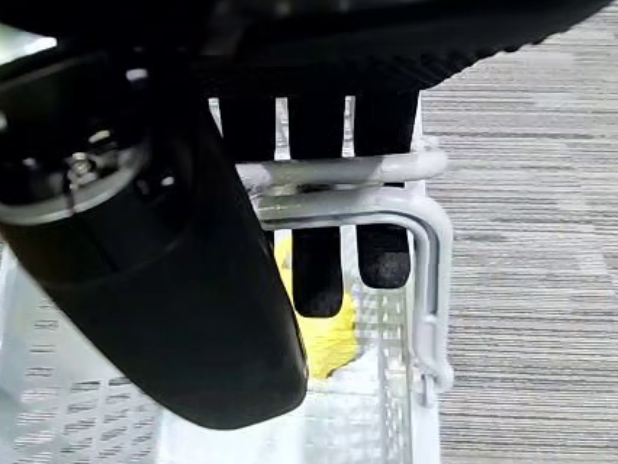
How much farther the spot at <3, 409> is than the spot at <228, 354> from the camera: 16.9 cm.
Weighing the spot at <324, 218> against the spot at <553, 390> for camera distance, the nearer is the spot at <324, 218>.
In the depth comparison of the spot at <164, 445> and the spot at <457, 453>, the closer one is the spot at <164, 445>.
